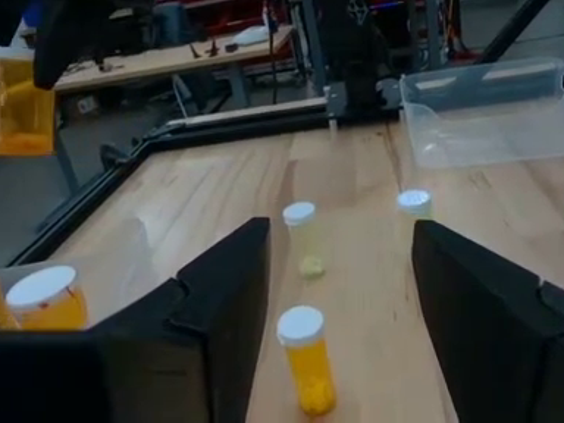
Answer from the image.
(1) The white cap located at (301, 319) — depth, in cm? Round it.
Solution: 27
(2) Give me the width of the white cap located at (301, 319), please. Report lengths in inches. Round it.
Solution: 1
